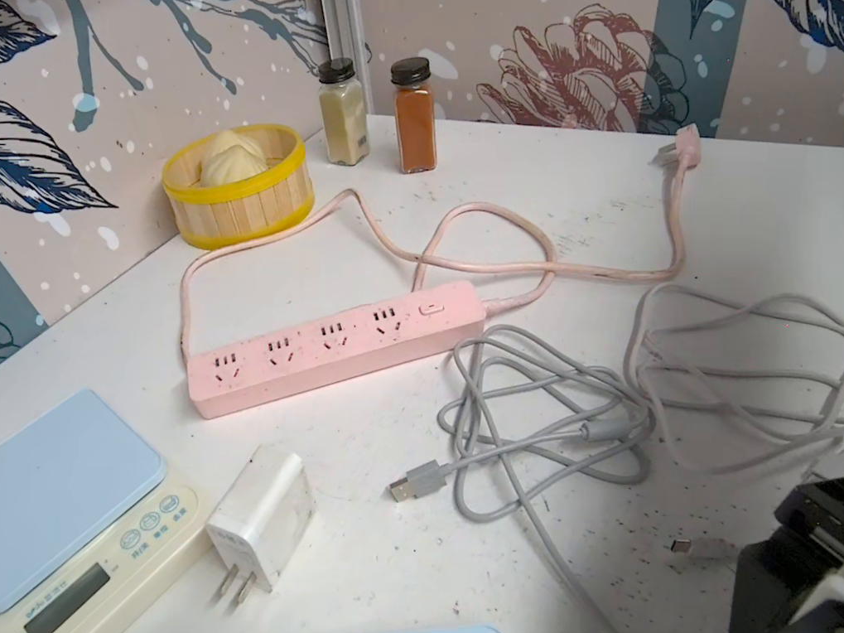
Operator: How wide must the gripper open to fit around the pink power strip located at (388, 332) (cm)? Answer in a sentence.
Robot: The width across the pink power strip located at (388, 332) works out to 4.8 cm.
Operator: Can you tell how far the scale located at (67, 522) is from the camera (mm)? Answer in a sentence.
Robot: The scale located at (67, 522) lies at roughly 343 mm from the camera.
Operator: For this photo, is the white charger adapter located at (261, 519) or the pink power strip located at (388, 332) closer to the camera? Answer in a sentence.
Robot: Looking at the white charger adapter located at (261, 519) and the pink power strip located at (388, 332), what sits nearer the lens is the white charger adapter.
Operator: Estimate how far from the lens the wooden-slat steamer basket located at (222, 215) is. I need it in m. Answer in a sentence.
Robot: From the viewpoint of this photo, the wooden-slat steamer basket located at (222, 215) is 0.589 m away.
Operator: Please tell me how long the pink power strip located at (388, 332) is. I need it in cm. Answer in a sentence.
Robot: Tip to tip, the pink power strip located at (388, 332) measures about 22.9 cm.
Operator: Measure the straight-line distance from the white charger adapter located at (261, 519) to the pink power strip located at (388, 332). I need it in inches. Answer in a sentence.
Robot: A string stretched from the white charger adapter located at (261, 519) to the pink power strip located at (388, 332) would measure 7.1 in.
